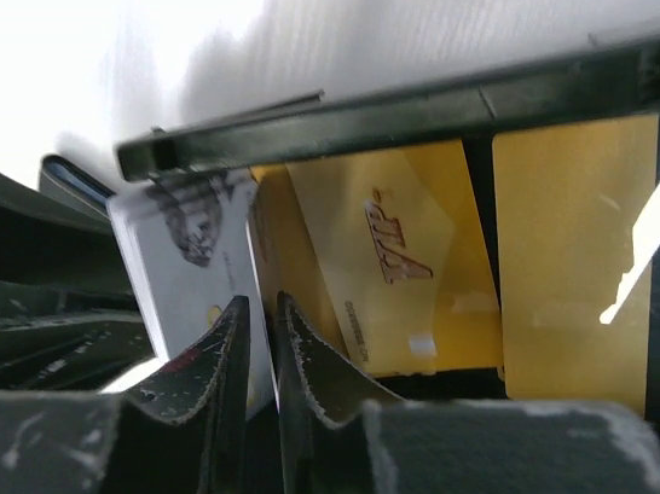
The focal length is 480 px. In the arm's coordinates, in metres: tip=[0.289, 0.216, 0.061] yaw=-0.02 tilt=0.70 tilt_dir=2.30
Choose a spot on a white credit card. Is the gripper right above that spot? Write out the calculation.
White credit card: pixel (180, 227)
Where the gripper would land: (301, 273)
Error right in the picture ≈ -0.026 m
Error up in the picture ≈ 0.023 m
Picture right, in the arm's axes = (cos(yaw), sin(yaw)) = (cos(-0.02), sin(-0.02)) = (1.000, -0.020)
Picture up, in the arm's axes = (-sin(yaw), cos(yaw)) = (0.020, 1.000)
Move = error right · picture right + error up · picture up = -0.026 · (1.000, -0.020) + 0.023 · (0.020, 1.000) = (-0.026, 0.024) m
Goal = tip + move = (0.289, 0.216) + (-0.026, 0.024) = (0.263, 0.240) m
Distance to move = √((-0.026)² + 0.024²) = 0.035 m
Lined up (within 0.02 m)? 0.035 ≥ 0.02, so no
